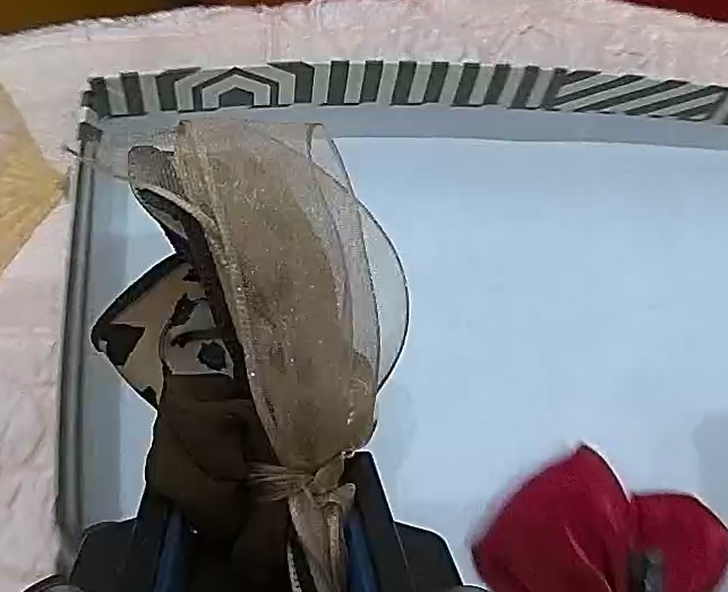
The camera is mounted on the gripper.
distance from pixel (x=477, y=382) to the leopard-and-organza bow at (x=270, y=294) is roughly 10.1 cm
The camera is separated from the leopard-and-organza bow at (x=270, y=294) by 11.1 cm.
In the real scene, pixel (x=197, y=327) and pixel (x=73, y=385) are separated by 5.5 cm, point to point.
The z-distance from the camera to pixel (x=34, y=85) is 20.0 cm.
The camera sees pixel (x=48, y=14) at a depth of 24.8 cm.
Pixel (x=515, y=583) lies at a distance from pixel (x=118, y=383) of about 12.0 cm.
